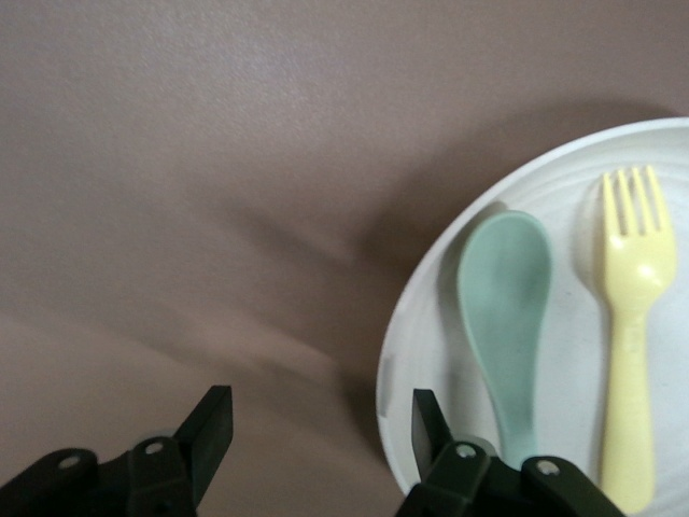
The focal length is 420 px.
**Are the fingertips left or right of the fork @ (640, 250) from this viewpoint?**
left

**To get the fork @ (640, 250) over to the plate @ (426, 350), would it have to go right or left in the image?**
left

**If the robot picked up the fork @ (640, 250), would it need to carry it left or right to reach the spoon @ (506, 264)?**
left

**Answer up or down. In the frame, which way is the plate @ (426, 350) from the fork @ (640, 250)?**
down

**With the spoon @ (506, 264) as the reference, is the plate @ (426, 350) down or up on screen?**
down

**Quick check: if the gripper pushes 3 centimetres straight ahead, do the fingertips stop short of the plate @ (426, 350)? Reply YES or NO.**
NO

